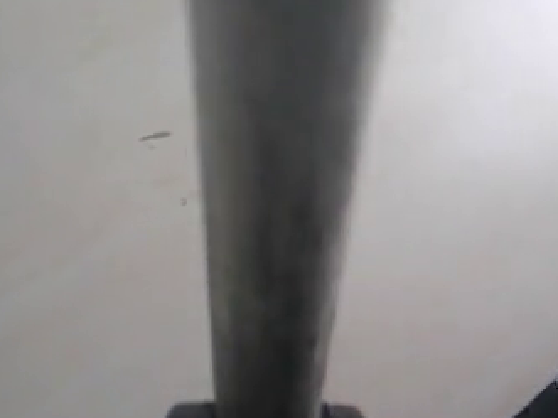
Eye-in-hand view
Give the depth of point 32,310 relative to the camera. No need to be exact. Answer in a sentence. Point 32,310 sits about 0.33 meters away.
Looking at this photo, what's the depth of point 166,226? No need to be exact. Tell me briefly. Roughly 0.37 meters from the viewpoint.
Tell me how far into the scene point 134,199 sits, measured from the camera. No need to be exact. Answer in a sentence. I'd say 0.36 meters.
Seen from the camera, which is farther off, point 39,280 or point 378,262? Tell me briefly. Looks like point 378,262.
